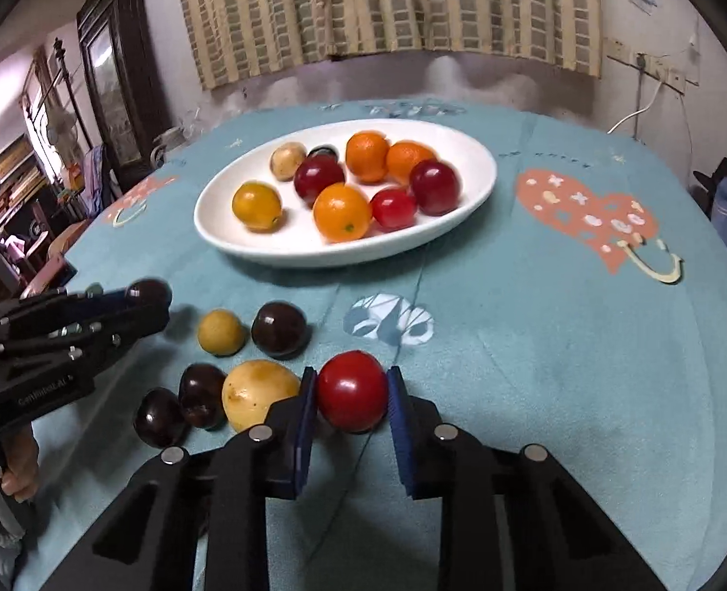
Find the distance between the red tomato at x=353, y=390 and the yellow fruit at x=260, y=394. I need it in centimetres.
3.5 centimetres
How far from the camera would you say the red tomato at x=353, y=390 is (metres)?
0.108 metres
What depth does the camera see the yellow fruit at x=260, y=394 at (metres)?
0.104 metres
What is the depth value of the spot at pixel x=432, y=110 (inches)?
15.1 inches
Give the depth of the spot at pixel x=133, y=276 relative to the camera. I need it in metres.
0.214 metres
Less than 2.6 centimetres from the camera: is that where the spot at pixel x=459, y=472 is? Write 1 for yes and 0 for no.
0
